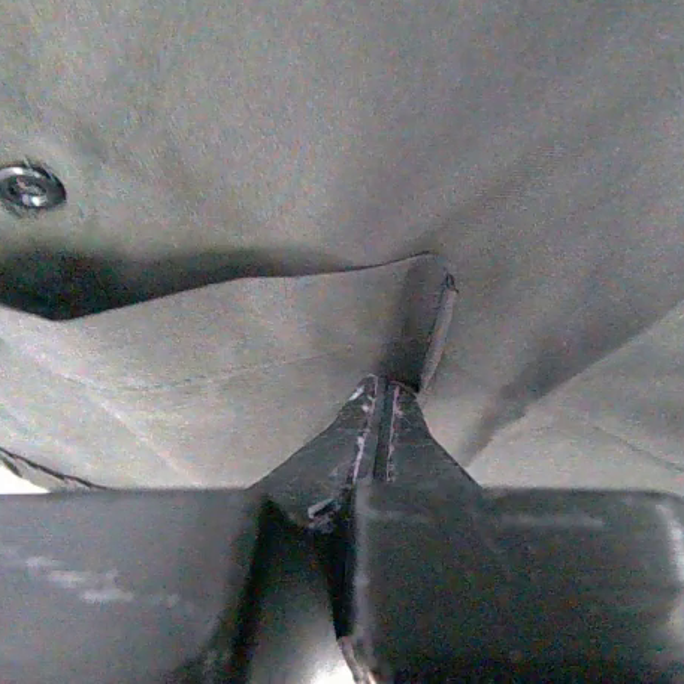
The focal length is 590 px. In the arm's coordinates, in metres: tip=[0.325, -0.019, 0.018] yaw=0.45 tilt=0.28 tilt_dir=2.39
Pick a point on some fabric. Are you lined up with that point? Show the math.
Fabric: pixel (426, 311)
Going straight down, the gripper lands at: (390, 382)
Offset right in the picture ≈ 0.009 m
Offset up in the picture ≈ 0.023 m
Picture right, in the arm's axes = (cos(yaw), sin(yaw)) = (cos(0.45), sin(0.45)) = (0.900, 0.435)
Picture up, in the arm's axes = (-sin(yaw), cos(yaw)) = (-0.435, 0.900)
Move = offset right × picture right + offset up × picture up = 0.009 × (0.900, 0.435) + 0.023 × (-0.435, 0.900) = (-0.002, 0.025) m
Goal = tip + move = (0.325, -0.019) + (-0.002, 0.025) = (0.323, 0.006) m
Length of the move = √((-0.002)² + 0.025²) = 0.025 m
Lined up (within 0.02 m)? 0.025 ≥ 0.02, so no
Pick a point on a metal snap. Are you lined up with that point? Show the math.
Metal snap: pixel (26, 190)
Going straight down, the gripper lands at: (390, 382)
Offset right in the picture ≈ -0.079 m
Offset up in the picture ≈ 0.051 m
Picture right, in the arm's axes = (cos(yaw), sin(yaw)) = (cos(0.45), sin(0.45)) = (0.900, 0.435)
Picture up, in the arm's axes = (-sin(yaw), cos(yaw)) = (-0.435, 0.900)
Move = offset right × picture right + offset up × picture up = -0.079 × (0.900, 0.435) + 0.051 × (-0.435, 0.900) = (-0.093, 0.012) m
Goal = tip + move = (0.325, -0.019) + (-0.093, 0.012) = (0.232, -0.007) m
Length of the move = √((-0.093)² + 0.012²) = 0.094 m
Lined up (within 0.02 m)? 0.094 ≥ 0.02, so no
